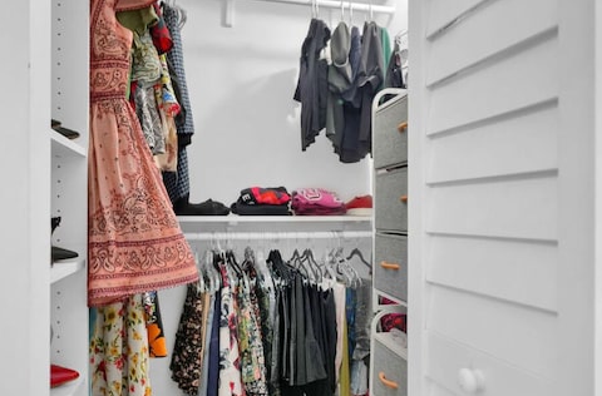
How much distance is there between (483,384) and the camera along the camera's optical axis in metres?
0.82

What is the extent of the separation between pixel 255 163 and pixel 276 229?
1.29 ft

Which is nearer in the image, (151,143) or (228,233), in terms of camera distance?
(151,143)

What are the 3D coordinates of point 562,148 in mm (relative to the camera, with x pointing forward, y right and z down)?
(645, 370, -70)

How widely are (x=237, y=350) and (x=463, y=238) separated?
1465mm

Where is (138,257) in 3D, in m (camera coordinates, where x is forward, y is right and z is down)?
(1.12, -0.40, 0.15)

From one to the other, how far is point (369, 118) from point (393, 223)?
3.06ft

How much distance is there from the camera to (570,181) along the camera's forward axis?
63 cm

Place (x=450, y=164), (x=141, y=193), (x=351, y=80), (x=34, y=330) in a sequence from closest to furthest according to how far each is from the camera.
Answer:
(x=34, y=330) → (x=450, y=164) → (x=141, y=193) → (x=351, y=80)

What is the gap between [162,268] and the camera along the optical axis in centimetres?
113

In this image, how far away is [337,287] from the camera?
2284mm

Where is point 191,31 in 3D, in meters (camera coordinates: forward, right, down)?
(2.51, -0.59, -0.90)

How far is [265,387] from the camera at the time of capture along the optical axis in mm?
2101

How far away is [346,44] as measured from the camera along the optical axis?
7.41 feet

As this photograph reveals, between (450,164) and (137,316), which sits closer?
(450,164)

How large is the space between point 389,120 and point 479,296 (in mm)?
797

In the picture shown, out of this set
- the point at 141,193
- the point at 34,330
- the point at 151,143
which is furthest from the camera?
the point at 151,143

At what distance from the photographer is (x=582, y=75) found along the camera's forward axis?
0.61 meters

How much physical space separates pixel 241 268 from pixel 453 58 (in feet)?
5.44

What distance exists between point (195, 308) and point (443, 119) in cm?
155

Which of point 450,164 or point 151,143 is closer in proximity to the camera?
point 450,164

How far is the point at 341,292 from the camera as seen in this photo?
2.28m

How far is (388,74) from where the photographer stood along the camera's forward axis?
219 centimetres
